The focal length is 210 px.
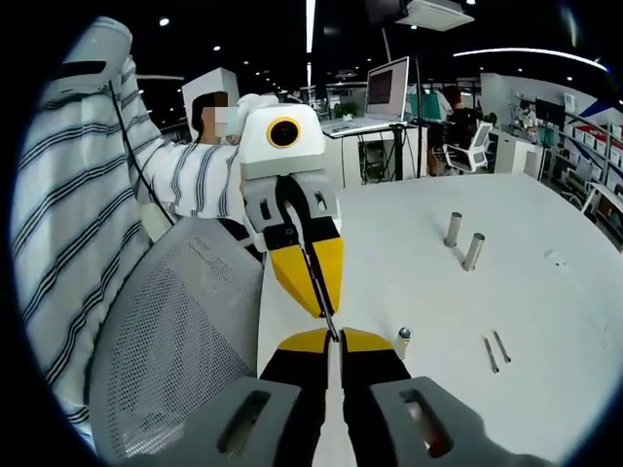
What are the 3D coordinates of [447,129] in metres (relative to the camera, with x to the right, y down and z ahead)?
(1.268, -1.117, 1.638)

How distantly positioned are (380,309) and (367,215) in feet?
0.818

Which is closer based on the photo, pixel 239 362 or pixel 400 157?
pixel 239 362

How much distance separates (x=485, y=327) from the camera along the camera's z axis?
0.194 metres

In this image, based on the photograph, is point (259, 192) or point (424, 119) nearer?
point (259, 192)

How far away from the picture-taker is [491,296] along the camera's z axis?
227 millimetres

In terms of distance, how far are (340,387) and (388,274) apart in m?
0.185

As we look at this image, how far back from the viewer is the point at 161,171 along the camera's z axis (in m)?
0.222

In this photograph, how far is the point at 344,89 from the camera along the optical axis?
423.4 centimetres

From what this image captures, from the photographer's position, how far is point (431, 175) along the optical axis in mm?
2155

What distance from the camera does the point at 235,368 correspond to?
0.215 m

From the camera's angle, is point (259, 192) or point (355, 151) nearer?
point (259, 192)

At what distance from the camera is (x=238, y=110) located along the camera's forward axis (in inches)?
6.02

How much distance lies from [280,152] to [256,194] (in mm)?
40

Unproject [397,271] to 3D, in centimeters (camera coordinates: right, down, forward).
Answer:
(11.6, 5.3, 30.9)

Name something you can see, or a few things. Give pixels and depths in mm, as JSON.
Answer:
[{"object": "thin cotter pin", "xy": [319, 288], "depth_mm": 127}]

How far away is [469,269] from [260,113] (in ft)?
1.161

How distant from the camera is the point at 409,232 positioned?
38.7 centimetres
